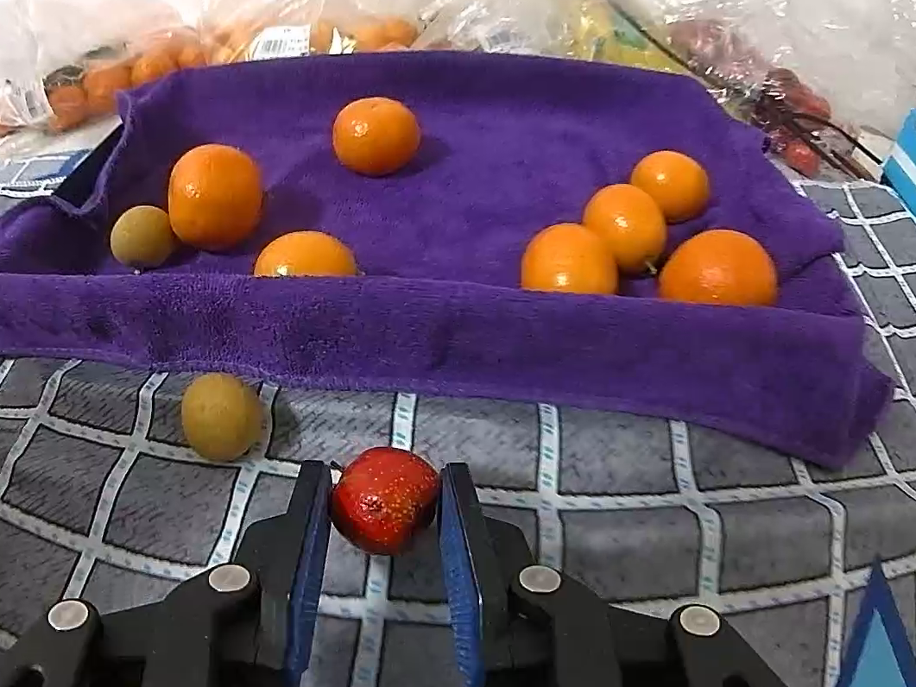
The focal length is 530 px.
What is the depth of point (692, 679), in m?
0.052
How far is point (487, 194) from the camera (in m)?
0.226
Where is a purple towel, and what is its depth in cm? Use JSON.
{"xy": [520, 135], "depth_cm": 26.2}
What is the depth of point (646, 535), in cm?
11.8
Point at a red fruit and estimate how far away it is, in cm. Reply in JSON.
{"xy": [385, 494], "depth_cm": 10.8}
